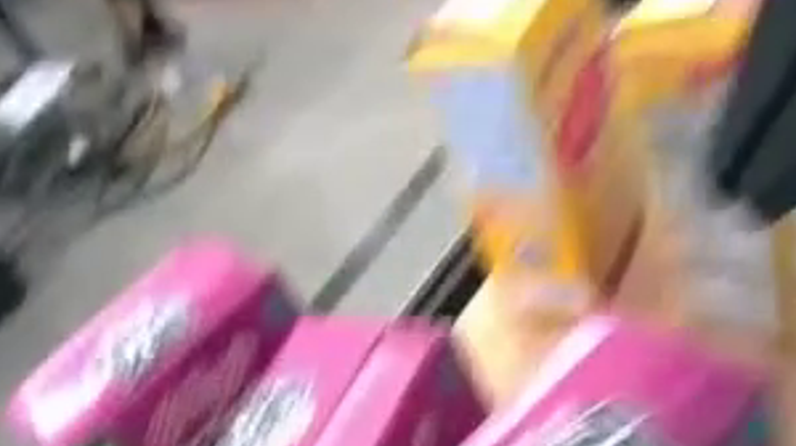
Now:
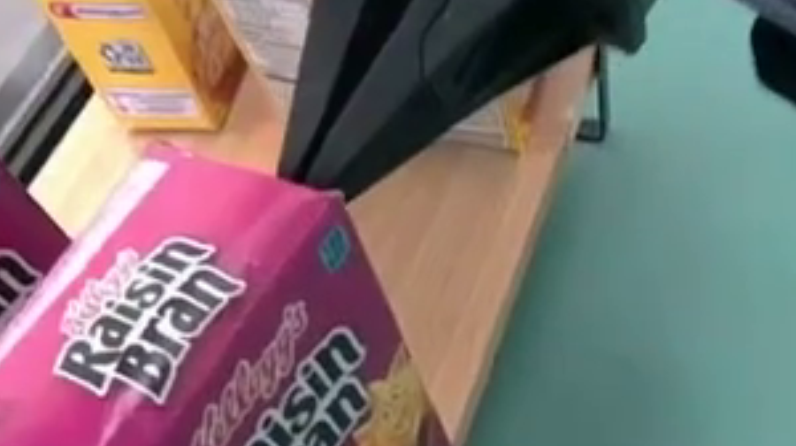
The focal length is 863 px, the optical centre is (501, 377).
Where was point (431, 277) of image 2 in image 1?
out of view
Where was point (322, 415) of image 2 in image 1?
out of view
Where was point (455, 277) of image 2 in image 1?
out of view
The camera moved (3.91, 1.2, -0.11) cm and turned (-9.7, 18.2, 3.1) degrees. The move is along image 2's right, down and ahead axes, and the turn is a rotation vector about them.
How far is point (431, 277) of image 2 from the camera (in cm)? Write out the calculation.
In image 1: out of view, so can't triangulate
Depth by eye ≈ 28.6 cm
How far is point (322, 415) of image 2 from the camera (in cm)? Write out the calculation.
In image 1: out of view, so can't triangulate
Depth by eye ≈ 17.1 cm
